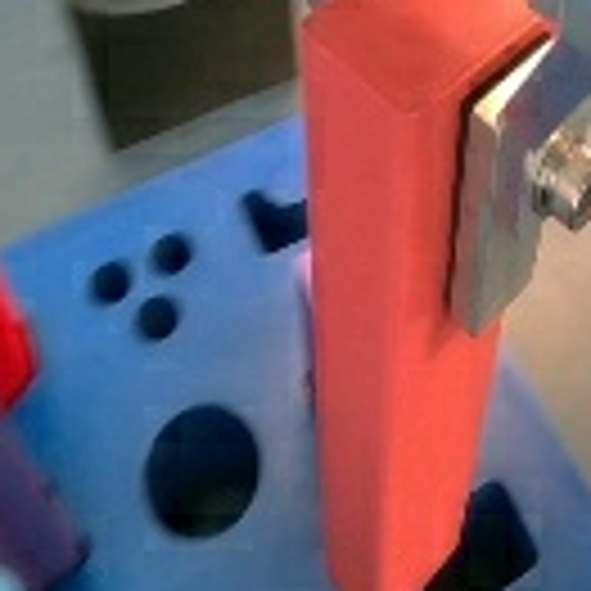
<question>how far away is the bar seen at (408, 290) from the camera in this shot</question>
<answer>~5.5 inches</answer>
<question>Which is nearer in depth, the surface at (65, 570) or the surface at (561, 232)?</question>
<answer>the surface at (65, 570)</answer>
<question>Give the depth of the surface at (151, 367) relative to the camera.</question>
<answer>~11.2 inches</answer>
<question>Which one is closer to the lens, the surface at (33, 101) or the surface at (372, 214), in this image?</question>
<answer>the surface at (372, 214)</answer>
